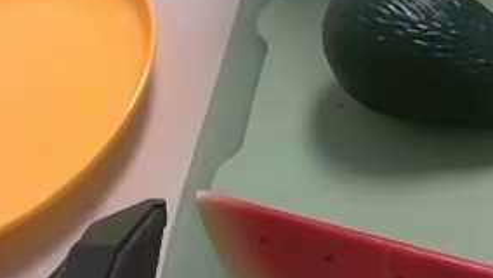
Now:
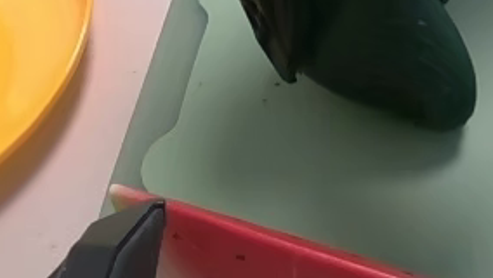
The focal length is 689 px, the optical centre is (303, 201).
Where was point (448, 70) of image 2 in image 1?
out of view
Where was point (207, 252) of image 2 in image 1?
[299, 251]
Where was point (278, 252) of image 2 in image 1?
[373, 246]
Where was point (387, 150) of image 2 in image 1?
[455, 163]
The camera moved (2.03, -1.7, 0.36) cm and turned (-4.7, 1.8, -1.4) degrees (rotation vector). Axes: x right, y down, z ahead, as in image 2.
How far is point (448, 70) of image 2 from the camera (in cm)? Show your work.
Same point in image 1: out of view, so can't triangulate
Estimated depth: about 25.6 cm
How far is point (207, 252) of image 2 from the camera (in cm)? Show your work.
Same point in image 1: (299, 251)
Lens distortion: small
Without the rotation = (299, 251) rotated by (4.7, -1.8, 1.4) degrees = (277, 194)
Shift in x = 277 - 207 = 70 px
Pixels from centre = 277 - 303 = -26 px
Depth = (focal length * move right - pixels from centre * move ahead) / shift = (689 * 2.03 - (-26) * 0.36) / 70 = (1398.67 - (-9.36)) / 70 = 1408.03 / 70 = 20.1 cm
